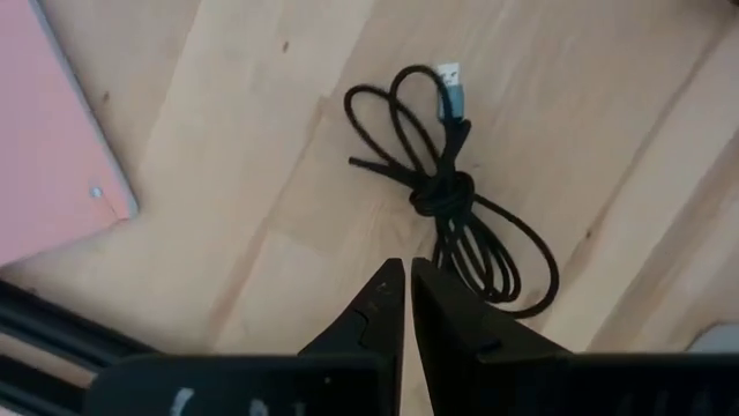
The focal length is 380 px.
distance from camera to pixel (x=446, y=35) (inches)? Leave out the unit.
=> 8.7
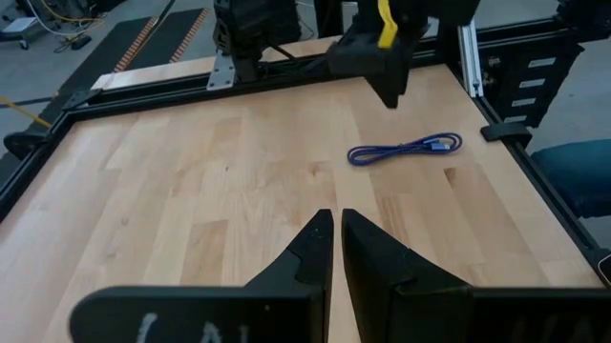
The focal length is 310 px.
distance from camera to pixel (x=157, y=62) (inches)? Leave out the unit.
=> 103.9
